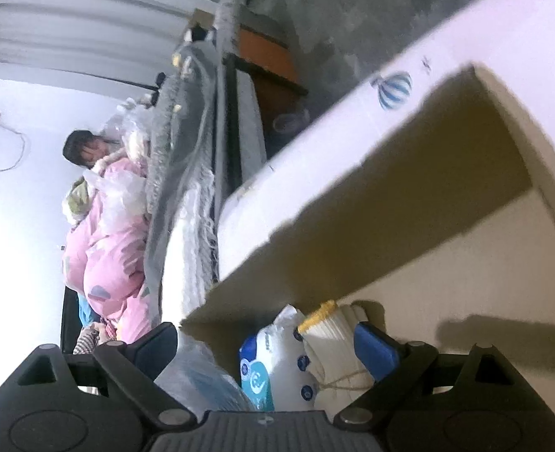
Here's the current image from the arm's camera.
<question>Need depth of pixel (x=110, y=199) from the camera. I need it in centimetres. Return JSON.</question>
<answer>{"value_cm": 76.8}</answer>
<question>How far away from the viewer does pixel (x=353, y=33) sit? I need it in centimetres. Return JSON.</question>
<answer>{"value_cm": 104.1}</answer>
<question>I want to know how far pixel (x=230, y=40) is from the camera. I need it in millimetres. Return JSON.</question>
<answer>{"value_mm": 1114}</answer>
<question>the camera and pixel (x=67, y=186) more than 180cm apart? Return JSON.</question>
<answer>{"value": true}</answer>
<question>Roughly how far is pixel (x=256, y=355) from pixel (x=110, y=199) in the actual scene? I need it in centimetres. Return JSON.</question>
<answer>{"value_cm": 70.2}</answer>
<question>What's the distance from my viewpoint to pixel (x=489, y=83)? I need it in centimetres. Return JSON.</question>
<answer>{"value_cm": 7.5}</answer>
